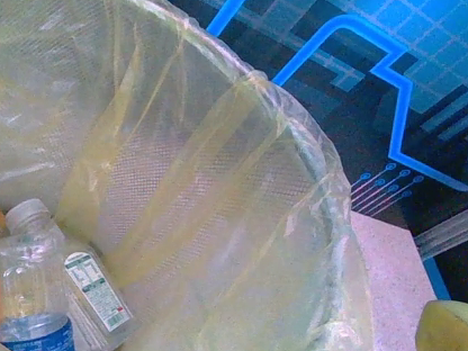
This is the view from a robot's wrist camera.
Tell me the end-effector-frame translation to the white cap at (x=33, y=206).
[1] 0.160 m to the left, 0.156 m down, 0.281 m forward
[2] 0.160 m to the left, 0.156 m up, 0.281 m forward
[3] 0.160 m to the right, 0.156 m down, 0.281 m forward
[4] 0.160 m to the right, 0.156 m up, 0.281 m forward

[1]

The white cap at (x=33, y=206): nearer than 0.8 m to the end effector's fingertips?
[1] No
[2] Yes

[2]

